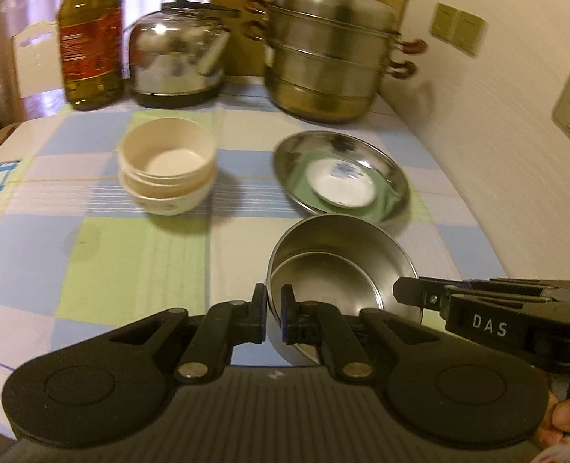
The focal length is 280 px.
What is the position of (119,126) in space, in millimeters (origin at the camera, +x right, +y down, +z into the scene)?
(-325, -206, 455)

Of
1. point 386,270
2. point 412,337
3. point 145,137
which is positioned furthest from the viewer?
point 145,137

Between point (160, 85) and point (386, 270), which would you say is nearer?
point (386, 270)

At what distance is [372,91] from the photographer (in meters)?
0.514

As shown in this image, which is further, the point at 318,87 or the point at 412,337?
the point at 318,87

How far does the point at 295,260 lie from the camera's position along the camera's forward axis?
0.714ft

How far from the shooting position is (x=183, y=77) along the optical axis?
477mm

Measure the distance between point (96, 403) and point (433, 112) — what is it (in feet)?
2.337

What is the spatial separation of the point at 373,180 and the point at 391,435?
435 millimetres

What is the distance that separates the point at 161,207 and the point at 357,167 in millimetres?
301

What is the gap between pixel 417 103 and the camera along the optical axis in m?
0.598

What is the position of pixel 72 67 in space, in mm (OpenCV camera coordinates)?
(-444, -341, 382)

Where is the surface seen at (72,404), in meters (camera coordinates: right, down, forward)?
(-0.045, 0.038, 0.038)

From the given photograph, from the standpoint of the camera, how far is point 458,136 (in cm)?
48.5

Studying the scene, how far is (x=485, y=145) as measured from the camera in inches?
16.34

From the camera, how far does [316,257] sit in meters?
0.225

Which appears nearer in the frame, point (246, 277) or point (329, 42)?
point (246, 277)

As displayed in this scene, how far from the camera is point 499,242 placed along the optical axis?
398 mm

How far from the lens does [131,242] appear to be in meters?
0.310

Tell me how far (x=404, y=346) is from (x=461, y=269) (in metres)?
0.380

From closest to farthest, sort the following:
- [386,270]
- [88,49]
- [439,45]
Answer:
[386,270]
[88,49]
[439,45]

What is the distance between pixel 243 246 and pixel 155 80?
40.9cm

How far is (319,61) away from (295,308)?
0.476m
